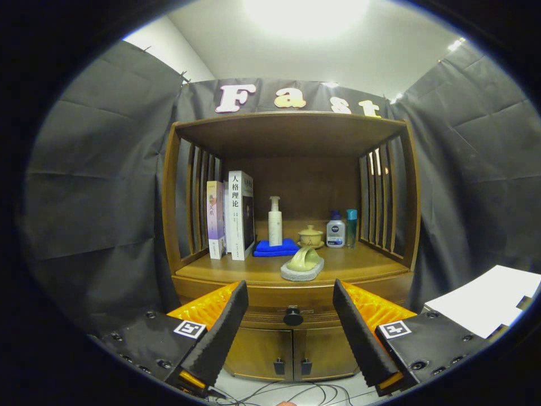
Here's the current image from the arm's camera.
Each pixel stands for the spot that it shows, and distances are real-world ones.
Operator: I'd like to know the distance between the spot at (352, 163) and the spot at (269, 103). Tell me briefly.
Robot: Just about 997 millimeters.
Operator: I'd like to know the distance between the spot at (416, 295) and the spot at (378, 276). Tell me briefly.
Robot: Just about 909 millimeters.
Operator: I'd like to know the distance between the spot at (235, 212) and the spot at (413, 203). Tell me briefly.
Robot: Just about 434 millimeters.
